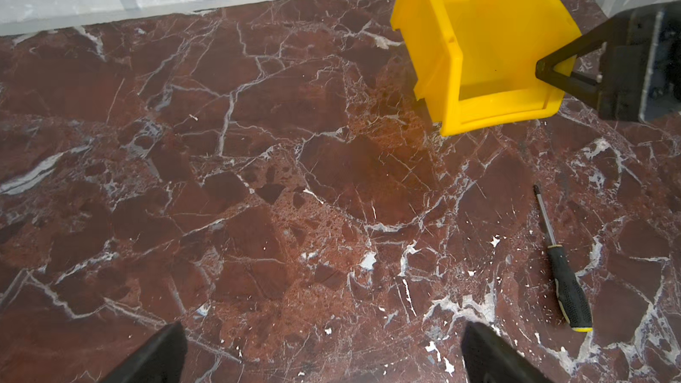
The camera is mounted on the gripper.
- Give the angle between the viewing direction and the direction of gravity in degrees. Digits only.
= 21
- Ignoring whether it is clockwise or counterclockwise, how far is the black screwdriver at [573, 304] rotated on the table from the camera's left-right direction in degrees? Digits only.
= 88
